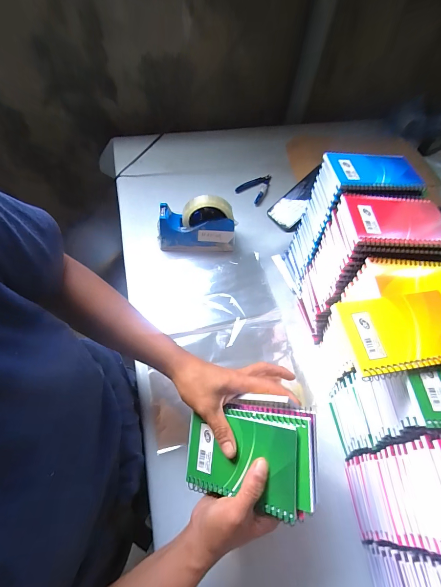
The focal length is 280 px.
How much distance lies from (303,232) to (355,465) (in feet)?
1.30

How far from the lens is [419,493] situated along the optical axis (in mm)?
286

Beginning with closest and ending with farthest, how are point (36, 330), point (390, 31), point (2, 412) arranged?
1. point (2, 412)
2. point (36, 330)
3. point (390, 31)

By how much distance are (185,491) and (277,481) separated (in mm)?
165

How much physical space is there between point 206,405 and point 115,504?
0.15 meters

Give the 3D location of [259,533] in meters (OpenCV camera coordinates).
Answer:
(0.039, 0.238, 0.274)

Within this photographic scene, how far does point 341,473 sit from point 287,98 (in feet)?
3.74

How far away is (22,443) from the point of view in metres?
0.19

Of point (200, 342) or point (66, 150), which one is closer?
point (200, 342)

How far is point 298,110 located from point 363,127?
0.26m

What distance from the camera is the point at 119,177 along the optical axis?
0.71 metres

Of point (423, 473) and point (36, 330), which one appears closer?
point (36, 330)

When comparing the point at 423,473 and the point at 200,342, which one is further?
the point at 200,342

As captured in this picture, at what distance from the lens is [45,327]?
24.6cm

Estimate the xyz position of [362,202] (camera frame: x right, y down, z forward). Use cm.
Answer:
(19.3, -12.4, 37.7)

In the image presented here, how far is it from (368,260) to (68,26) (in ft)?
2.81

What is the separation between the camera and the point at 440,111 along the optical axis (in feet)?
2.79

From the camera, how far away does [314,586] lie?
13.41 inches

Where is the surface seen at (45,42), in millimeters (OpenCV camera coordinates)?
(-422, -606, 668)

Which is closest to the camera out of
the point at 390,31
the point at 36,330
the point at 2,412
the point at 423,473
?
the point at 2,412

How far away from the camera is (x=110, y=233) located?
107.2 centimetres

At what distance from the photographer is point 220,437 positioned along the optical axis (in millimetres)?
303

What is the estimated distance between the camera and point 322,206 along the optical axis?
502 mm
